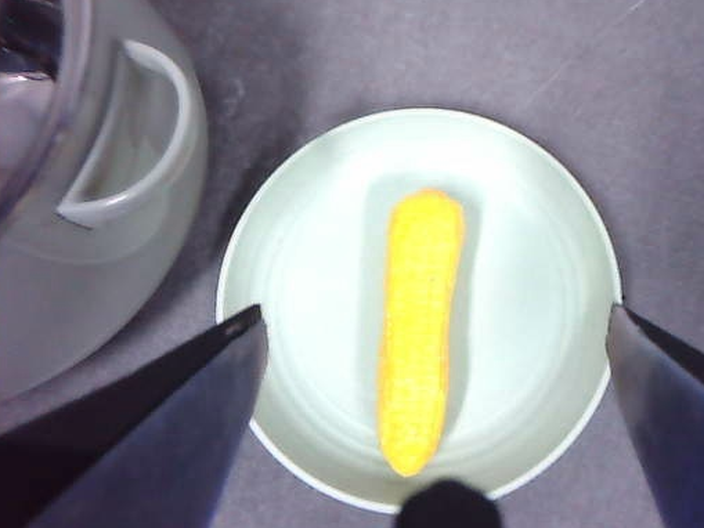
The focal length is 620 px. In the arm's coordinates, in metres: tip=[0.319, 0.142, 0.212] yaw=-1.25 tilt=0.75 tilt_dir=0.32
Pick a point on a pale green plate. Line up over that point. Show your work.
Pale green plate: pixel (296, 223)
Where the gripper would land: (432, 387)
Offset right in the picture: about -0.075 m
Offset up in the picture: about 0.086 m
Picture right, in the arm's axes = (cos(yaw), sin(yaw)) = (cos(-1.25), sin(-1.25)) = (0.315, -0.949)
Picture up, in the arm's axes = (-sin(yaw), cos(yaw)) = (0.949, 0.315)
Move = offset right * picture right + offset up * picture up = -0.075 * (0.315, -0.949) + 0.086 * (0.949, 0.315) = (0.058, 0.098) m
Target = tip + move = (0.319, 0.142) + (0.058, 0.098) = (0.377, 0.240) m
Length of the move = sqrt(0.058^2 + 0.098^2) = 0.114 m
Already lined up (within 0.02 m)? 0.114 >= 0.02, so no
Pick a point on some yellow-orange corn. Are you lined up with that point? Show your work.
Yellow-orange corn: pixel (421, 328)
Where the gripper would land: (432, 387)
Offset right in the picture: about -0.006 m
Offset up in the picture: about 0.026 m
Picture right, in the arm's axes = (cos(yaw), sin(yaw)) = (cos(-1.25), sin(-1.25)) = (0.315, -0.949)
Picture up, in the arm's axes = (-sin(yaw), cos(yaw)) = (0.949, 0.315)
Move = offset right * picture right + offset up * picture up = -0.006 * (0.315, -0.949) + 0.026 * (0.949, 0.315) = (0.023, 0.014) m
Target = tip + move = (0.319, 0.142) + (0.023, 0.014) = (0.342, 0.156) m
Length of the move = sqrt(0.023^2 + 0.014^2) = 0.027 m
Lined up (within 0.02 m)? 0.027 >= 0.02, so no
